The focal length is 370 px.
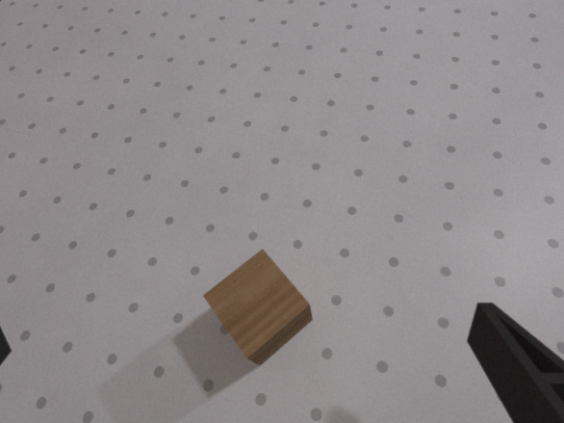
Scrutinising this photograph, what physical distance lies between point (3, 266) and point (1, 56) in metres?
0.138

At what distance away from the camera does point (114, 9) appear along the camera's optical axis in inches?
8.88

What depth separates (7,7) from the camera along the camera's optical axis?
0.783 ft

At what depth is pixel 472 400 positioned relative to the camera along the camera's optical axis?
0.114 meters

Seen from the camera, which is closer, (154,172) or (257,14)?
(154,172)

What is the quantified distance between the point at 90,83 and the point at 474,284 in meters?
0.204

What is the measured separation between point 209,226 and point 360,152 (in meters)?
0.071

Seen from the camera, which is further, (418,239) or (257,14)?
(257,14)

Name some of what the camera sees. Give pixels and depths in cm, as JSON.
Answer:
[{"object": "block", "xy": [259, 307], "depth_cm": 11.0}]

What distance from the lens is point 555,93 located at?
6.38 inches

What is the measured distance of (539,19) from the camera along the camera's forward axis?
7.23 inches

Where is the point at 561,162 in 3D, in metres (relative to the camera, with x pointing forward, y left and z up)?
(0.147, -0.112, 0.020)

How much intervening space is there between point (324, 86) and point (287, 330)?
11.8cm

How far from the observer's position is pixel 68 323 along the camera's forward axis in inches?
5.47

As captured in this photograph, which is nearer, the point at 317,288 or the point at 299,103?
the point at 317,288

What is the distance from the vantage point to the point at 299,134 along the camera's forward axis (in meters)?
0.167

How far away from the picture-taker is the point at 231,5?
0.215m

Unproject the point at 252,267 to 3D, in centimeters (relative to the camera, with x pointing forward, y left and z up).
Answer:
(11.6, 0.9, -1.7)
